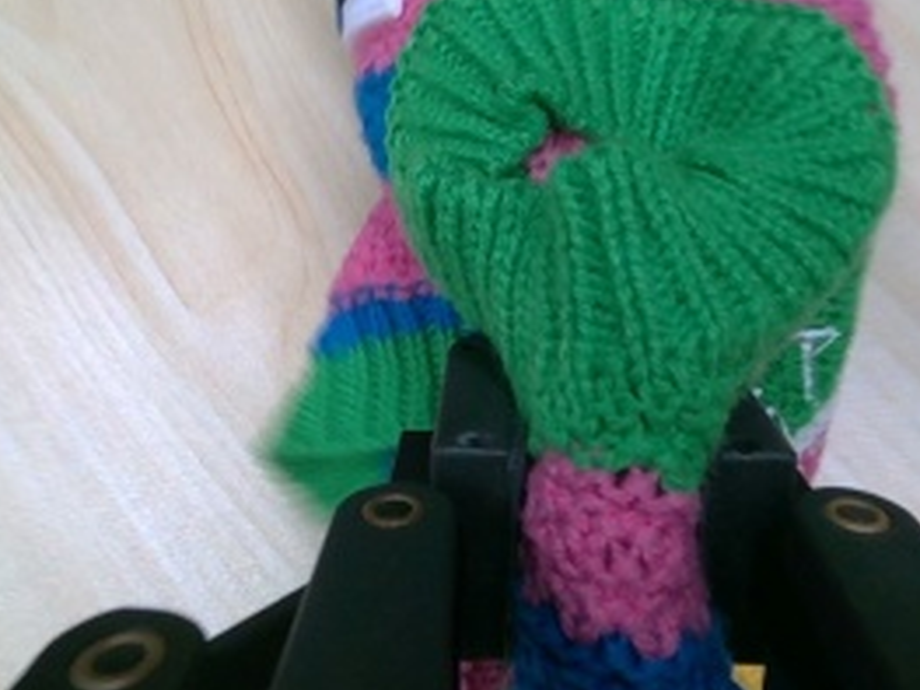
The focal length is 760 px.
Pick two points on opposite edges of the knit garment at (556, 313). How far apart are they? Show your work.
True size: about 8.1 cm
Opposite edges: (343, 268), (839, 375)
Size in the image = sqrt((839 - 343)^2 + (375 - 268)^2) = 507 px
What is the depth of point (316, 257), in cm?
15.5
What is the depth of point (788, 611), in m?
0.069
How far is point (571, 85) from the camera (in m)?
0.093
